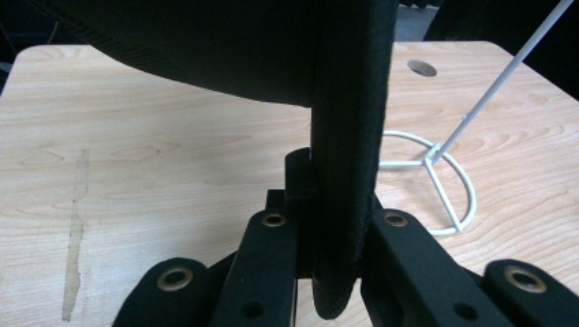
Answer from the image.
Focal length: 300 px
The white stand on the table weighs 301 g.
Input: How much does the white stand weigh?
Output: 301 g
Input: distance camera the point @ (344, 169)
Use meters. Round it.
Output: 0.06 m.
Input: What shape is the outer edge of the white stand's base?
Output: A circle
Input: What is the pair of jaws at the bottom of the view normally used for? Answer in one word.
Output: Gripping
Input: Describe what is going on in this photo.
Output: Dark gripper jaws are closed around a black item with a fabric-like surface, above a light wood-grain tabletop. A white stand with a thin pole is on the right, and a strip-shaped mark is on the left of the table.
